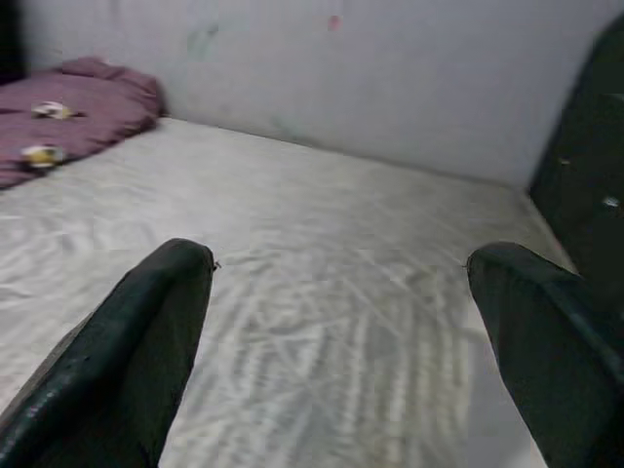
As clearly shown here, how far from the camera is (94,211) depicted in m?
0.845

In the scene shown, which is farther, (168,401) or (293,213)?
(293,213)

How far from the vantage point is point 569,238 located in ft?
3.013

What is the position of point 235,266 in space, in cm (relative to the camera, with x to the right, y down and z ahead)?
(-14.1, 7.0, 74.0)

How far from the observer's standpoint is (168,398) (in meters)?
0.076

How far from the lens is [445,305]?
719 millimetres

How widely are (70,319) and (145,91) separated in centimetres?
99.1

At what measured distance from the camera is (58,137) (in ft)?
3.496

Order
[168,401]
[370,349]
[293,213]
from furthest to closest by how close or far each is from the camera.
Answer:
[293,213] > [370,349] > [168,401]

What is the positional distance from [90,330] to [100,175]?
1.061 metres

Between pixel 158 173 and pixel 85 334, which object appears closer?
pixel 85 334

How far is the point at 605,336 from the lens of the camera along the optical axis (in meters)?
0.062

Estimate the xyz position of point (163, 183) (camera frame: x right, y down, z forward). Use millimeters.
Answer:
(-368, -112, 986)

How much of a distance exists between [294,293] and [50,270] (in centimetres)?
41.7

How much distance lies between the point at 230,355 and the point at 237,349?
0.046 ft

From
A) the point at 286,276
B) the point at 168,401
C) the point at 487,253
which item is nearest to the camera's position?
the point at 168,401

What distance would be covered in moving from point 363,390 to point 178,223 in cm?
51.6

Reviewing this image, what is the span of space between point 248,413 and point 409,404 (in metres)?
0.217

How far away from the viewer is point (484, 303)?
9.9 cm

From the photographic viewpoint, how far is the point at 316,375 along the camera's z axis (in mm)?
554

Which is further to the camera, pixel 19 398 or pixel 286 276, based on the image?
pixel 286 276

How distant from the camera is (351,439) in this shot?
482 mm

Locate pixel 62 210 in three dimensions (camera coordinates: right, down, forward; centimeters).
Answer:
(-52.4, -3.9, 83.7)
